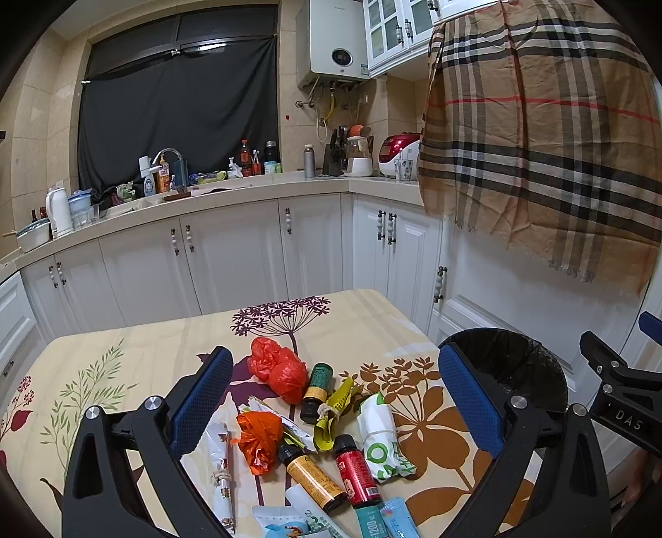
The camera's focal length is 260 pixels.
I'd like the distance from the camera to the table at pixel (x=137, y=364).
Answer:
I'd estimate 11.2 in.
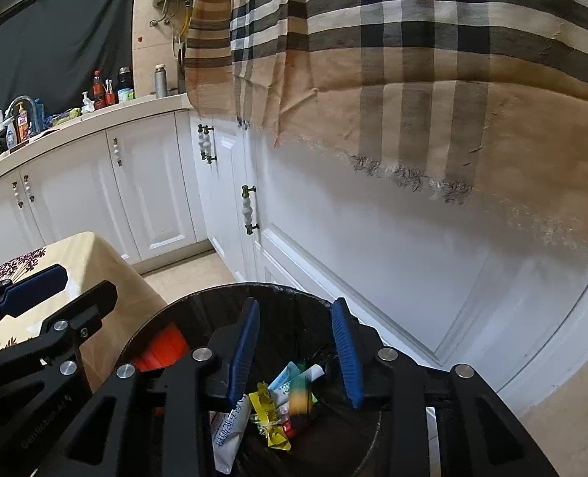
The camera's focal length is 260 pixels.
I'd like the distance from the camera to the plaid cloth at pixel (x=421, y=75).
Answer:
I'd estimate 5.5 in.
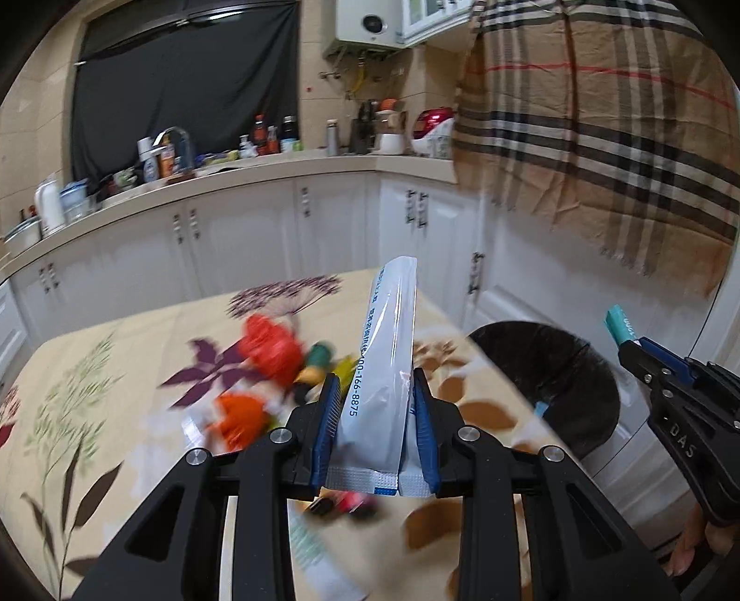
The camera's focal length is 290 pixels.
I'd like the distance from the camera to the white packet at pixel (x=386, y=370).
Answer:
I'd estimate 4.0 in.
